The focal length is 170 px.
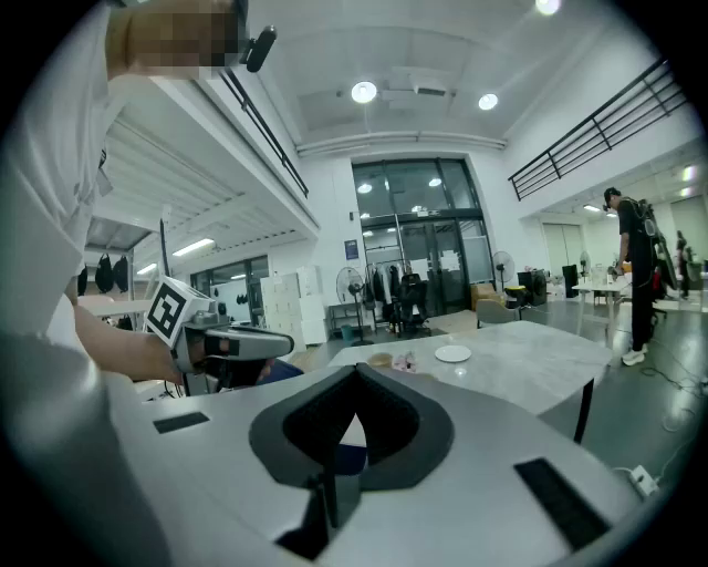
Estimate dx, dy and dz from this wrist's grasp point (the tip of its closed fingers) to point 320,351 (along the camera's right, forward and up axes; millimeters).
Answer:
(-647, 2840, -1222)

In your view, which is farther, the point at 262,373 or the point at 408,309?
the point at 408,309

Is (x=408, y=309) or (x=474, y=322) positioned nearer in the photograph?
(x=408, y=309)

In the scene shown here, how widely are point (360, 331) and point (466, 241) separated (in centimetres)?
367.7

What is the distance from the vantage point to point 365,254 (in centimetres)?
391.1

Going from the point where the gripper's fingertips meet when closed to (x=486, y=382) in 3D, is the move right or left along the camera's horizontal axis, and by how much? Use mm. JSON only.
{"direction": "right", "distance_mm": 422}

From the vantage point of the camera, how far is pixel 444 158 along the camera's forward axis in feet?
13.10

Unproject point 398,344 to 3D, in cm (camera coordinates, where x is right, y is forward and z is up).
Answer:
(24.1, 88.1, -34.4)

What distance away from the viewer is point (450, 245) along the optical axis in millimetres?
4013

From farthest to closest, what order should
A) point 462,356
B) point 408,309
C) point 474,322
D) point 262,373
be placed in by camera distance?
point 474,322, point 408,309, point 462,356, point 262,373

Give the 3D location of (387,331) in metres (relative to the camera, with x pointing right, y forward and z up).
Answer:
(0.693, 3.468, -1.042)

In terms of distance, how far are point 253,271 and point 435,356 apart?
4726 mm

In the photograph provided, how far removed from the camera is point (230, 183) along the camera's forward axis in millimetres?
1629

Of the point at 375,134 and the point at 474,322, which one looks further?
the point at 375,134

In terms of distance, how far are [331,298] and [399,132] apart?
4.55 m

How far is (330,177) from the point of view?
390.8cm

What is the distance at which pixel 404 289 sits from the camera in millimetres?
2666

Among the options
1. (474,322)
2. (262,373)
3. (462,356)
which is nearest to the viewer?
(262,373)

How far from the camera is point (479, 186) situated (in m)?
3.68

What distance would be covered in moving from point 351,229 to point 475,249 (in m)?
3.39

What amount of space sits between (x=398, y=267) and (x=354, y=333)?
5.640 ft

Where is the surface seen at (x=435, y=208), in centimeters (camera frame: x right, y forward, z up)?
(217.2, 407.7, 202.2)

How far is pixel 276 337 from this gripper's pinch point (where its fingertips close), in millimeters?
124

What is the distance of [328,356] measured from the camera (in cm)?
264.3

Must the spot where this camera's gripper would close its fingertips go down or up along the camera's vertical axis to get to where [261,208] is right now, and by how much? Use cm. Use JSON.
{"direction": "up", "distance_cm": 117.8}

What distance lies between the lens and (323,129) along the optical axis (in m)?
3.48

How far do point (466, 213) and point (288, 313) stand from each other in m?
5.25
